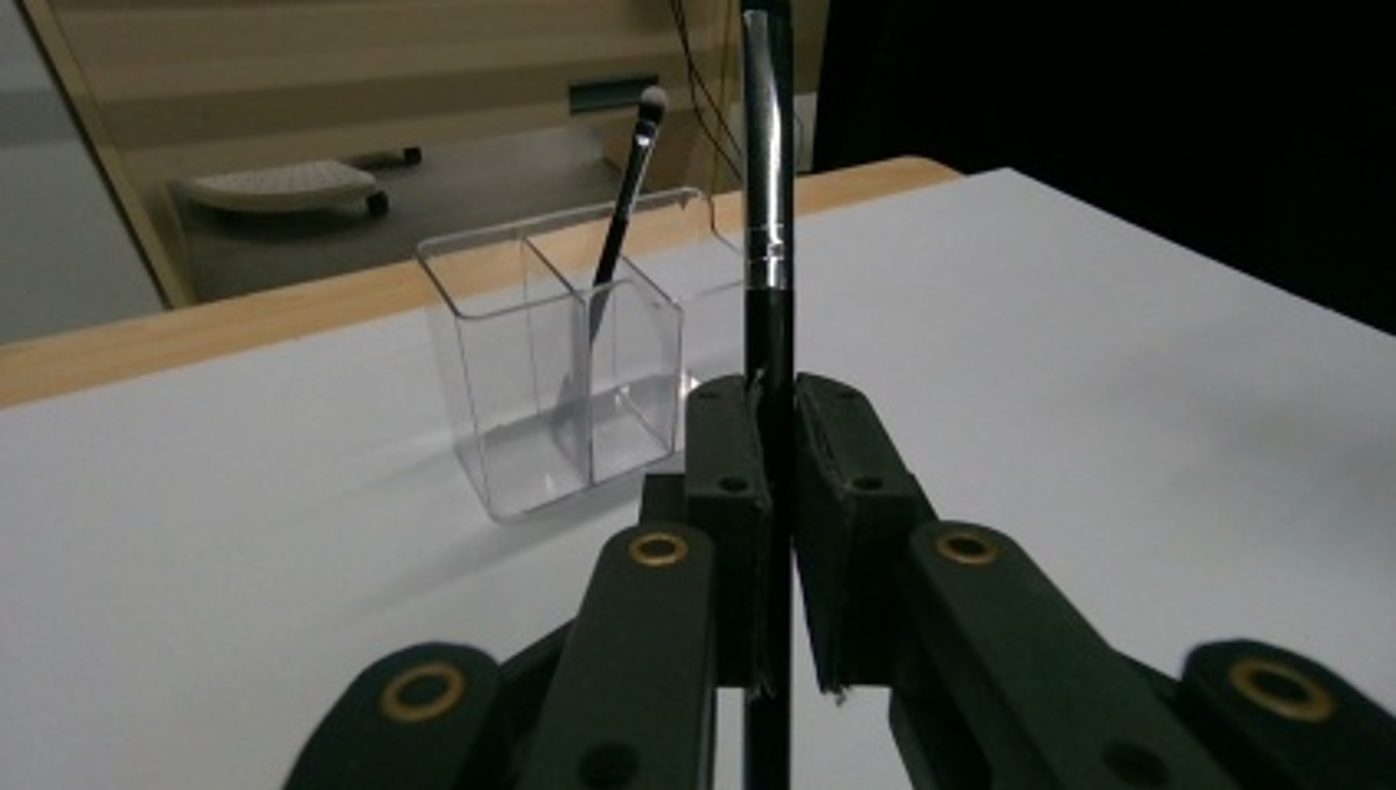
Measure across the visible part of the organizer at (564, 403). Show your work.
True size ≈ 11.3 cm
Edges: (569, 210), (621, 472)
Size in pixels = √((621 − 569)² + (472 − 210)²) = 267 px
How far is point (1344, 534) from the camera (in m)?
0.319
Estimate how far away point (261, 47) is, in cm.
114.9
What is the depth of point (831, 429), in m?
0.092
